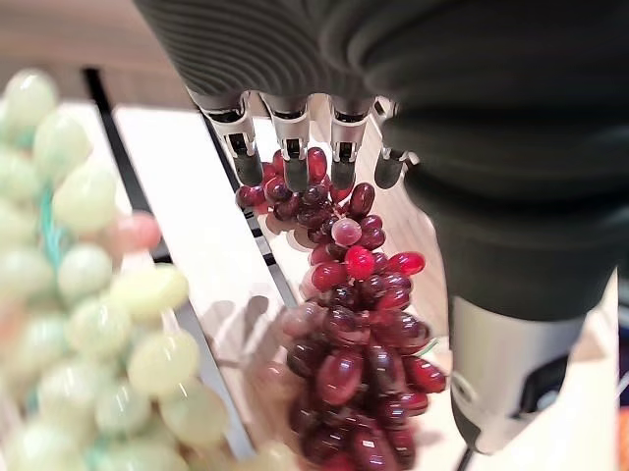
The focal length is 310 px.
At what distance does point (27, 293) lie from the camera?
11.4 cm

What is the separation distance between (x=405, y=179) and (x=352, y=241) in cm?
14.6

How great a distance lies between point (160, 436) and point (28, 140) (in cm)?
16.0

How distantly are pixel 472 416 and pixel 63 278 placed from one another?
0.474ft

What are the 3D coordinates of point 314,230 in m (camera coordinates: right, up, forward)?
(-0.004, 0.017, 0.224)

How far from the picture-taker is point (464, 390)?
69mm

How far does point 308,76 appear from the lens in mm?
76

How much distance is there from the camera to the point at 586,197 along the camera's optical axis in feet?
0.147

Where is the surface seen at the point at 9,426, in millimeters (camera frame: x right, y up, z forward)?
(-113, -64, 110)

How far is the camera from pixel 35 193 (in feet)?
0.468

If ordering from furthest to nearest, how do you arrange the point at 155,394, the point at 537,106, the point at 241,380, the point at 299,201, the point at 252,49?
the point at 299,201
the point at 241,380
the point at 155,394
the point at 252,49
the point at 537,106

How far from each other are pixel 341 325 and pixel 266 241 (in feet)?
0.259

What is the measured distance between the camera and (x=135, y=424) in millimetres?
115

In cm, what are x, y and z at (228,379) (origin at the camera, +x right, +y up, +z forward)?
(-4.7, -6.5, 15.7)

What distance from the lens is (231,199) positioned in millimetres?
205

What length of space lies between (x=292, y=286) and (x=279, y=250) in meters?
0.026

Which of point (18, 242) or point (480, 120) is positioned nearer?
point (480, 120)

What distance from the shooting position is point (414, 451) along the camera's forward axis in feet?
0.544

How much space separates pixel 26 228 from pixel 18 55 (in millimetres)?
109

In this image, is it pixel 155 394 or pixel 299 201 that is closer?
pixel 155 394

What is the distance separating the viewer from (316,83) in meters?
0.081

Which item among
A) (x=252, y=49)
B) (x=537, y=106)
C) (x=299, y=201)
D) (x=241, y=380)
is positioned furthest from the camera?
(x=299, y=201)

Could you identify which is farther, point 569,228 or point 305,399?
point 305,399
